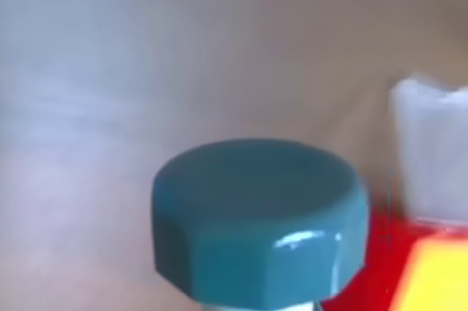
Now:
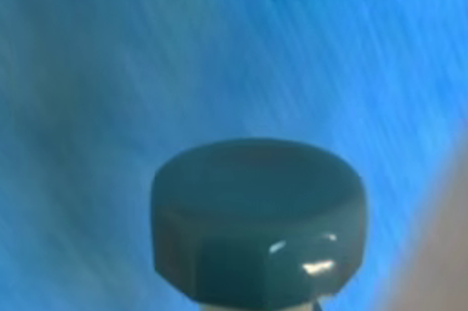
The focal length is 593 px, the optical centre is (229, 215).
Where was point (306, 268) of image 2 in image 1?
moved
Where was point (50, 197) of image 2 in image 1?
out of view
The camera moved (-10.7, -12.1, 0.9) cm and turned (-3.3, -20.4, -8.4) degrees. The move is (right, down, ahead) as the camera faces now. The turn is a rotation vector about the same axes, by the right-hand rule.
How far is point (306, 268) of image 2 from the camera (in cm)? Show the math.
In image 1: it moved, so can't triangulate
Depth ≈ 6.4 cm
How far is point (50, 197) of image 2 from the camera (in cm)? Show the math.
In image 1: out of view, so can't triangulate
Depth ≈ 20.9 cm
